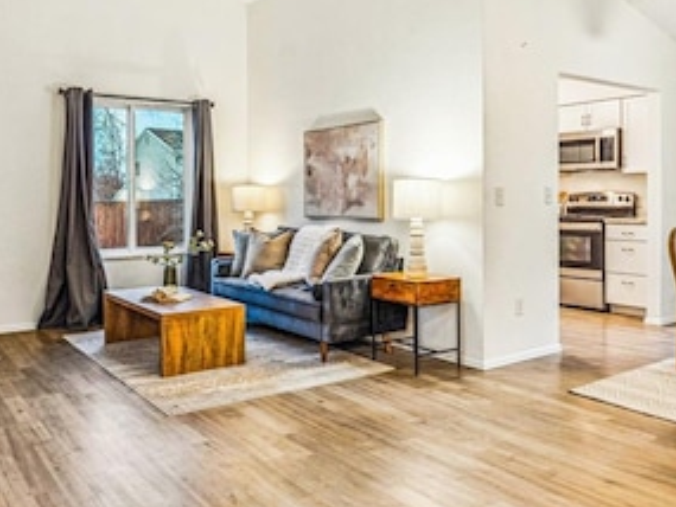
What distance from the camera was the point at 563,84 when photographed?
24.0 feet

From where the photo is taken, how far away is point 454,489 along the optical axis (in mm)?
2941

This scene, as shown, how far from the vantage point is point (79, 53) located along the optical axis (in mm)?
6338

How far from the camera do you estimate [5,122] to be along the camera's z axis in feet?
19.7

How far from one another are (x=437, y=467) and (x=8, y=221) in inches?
182

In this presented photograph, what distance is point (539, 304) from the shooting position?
5257mm

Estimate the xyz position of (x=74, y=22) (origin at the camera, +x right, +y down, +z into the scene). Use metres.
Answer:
(-2.47, -2.17, 6.29)

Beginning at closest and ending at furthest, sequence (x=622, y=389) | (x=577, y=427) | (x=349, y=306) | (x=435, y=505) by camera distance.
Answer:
(x=435, y=505) < (x=577, y=427) < (x=622, y=389) < (x=349, y=306)

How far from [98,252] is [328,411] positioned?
3.36m

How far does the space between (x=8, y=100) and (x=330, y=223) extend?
308cm

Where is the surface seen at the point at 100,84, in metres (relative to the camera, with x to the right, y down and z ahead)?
(-2.27, -1.63, 6.47)

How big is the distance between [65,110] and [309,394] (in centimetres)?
375

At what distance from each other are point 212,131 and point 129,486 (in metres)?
4.76

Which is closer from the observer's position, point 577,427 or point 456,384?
point 577,427

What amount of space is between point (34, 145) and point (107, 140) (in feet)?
2.50

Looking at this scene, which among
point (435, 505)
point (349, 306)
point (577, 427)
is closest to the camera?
point (435, 505)

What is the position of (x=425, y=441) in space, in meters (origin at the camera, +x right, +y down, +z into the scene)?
(0.42, 0.91, 3.48)

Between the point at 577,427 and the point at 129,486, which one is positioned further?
the point at 577,427

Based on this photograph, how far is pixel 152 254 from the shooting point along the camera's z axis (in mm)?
6860

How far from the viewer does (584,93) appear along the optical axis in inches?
280

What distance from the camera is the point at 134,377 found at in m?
4.60

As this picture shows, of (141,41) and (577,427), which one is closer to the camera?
(577,427)

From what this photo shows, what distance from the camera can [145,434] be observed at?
3.56 m
